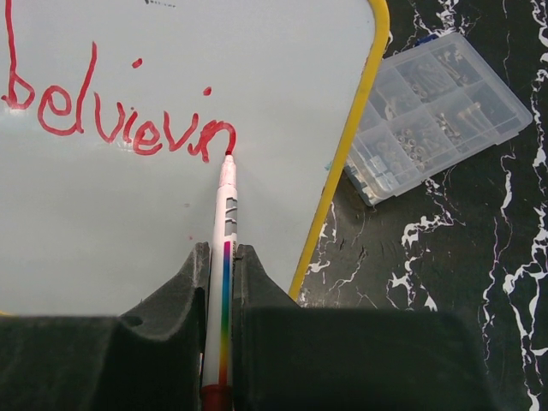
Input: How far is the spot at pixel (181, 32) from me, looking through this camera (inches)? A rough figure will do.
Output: 7
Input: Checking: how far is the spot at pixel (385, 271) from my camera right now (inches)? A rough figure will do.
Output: 14
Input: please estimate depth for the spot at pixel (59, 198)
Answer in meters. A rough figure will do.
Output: 0.22
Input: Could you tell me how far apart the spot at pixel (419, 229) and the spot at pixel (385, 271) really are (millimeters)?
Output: 61
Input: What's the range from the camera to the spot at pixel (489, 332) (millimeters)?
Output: 362
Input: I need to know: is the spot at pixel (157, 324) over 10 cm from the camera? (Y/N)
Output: N
